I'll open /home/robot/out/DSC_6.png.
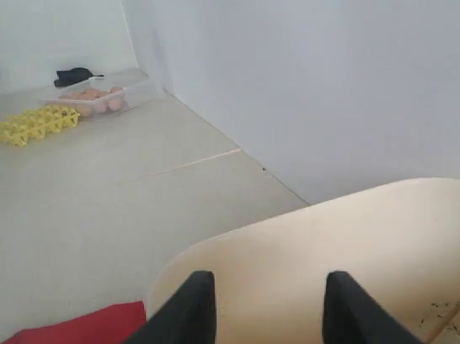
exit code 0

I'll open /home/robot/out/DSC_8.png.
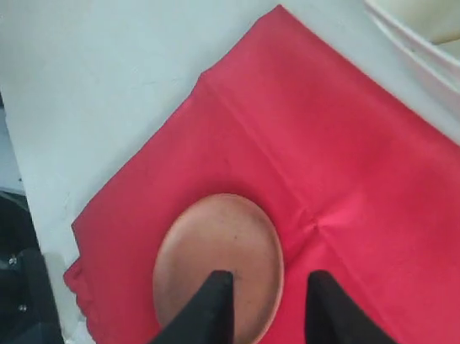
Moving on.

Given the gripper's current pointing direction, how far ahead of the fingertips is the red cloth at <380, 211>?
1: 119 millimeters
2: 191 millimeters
2
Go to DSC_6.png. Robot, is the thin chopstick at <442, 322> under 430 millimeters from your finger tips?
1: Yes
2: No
1
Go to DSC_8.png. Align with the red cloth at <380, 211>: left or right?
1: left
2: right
2
